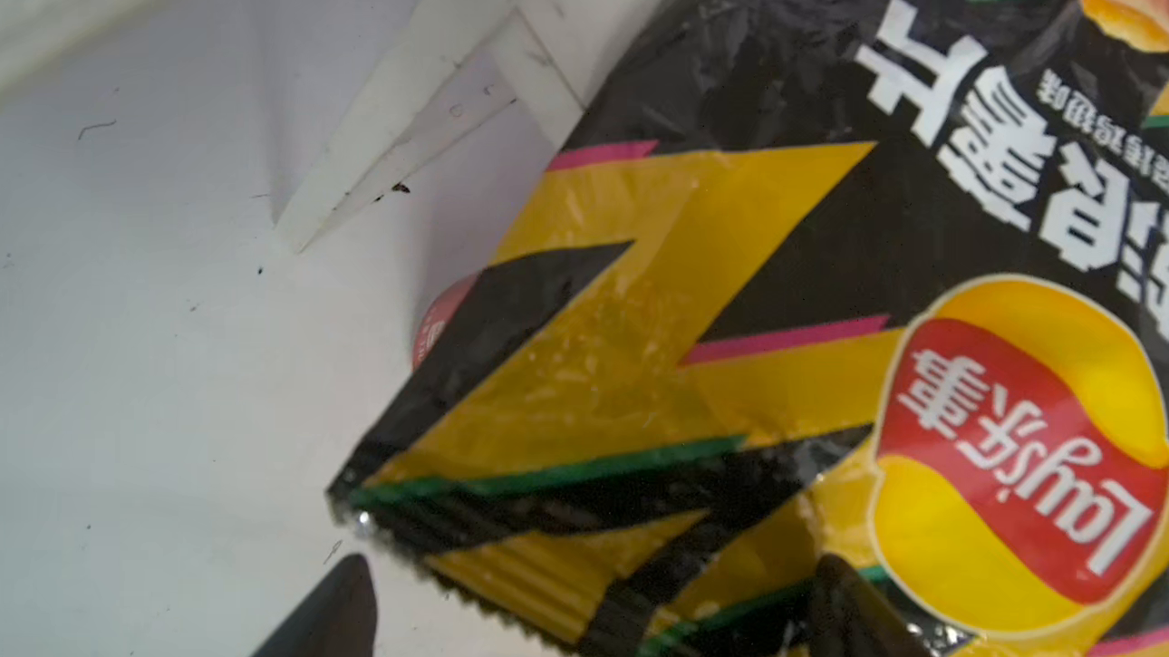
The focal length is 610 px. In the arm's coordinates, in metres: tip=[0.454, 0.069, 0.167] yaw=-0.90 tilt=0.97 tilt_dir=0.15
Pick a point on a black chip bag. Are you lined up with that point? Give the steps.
Black chip bag: at (857, 311)
Going straight down, the gripper lands at: (591, 599)
Offset right in the image ≈ 0.021 m
Offset up in the image ≈ 0.038 m
Image right, in the arm's axes = (cos(yaw), sin(yaw)) = (cos(-0.90), sin(-0.90)) = (0.622, -0.783)
Image up, in the arm's axes = (-sin(yaw), cos(yaw)) = (0.783, 0.622)
Move = offset right × image right + offset up × image up = 0.021 × (0.622, -0.783) + 0.038 × (0.783, 0.622) = (0.043, 0.007) m
New position = tip + move = (0.454, 0.069) + (0.043, 0.007) = (0.497, 0.076) m
Length of the move = √(0.043² + 0.007²) = 0.044 m
Lined up (within 0.02 m)? 0.044 ≥ 0.02, so no
